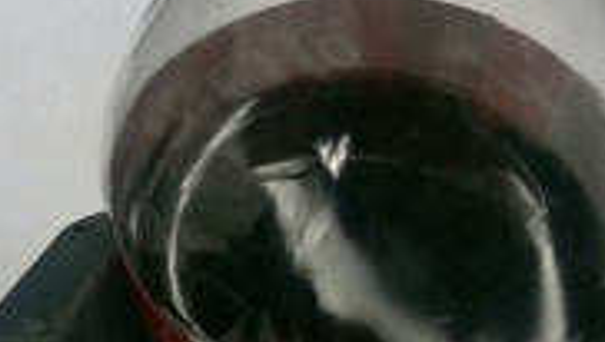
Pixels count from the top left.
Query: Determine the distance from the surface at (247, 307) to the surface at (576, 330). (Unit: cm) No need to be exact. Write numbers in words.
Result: Three centimetres
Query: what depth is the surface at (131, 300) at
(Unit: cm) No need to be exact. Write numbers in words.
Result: Nine centimetres
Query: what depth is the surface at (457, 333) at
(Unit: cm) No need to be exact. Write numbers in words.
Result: Seven centimetres
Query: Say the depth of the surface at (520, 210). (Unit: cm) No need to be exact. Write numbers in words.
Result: Seven centimetres
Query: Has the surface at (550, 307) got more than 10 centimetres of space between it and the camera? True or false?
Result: False
